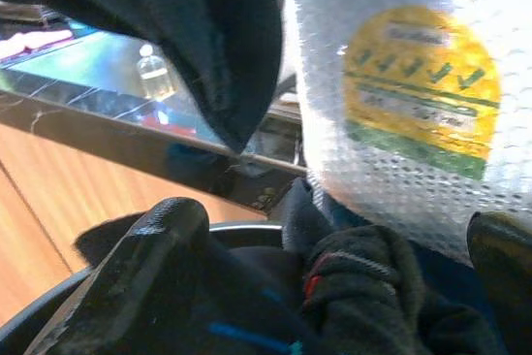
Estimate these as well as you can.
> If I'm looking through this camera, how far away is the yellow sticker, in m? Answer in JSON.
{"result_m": 0.186}
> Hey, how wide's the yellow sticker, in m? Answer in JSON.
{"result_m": 0.078}
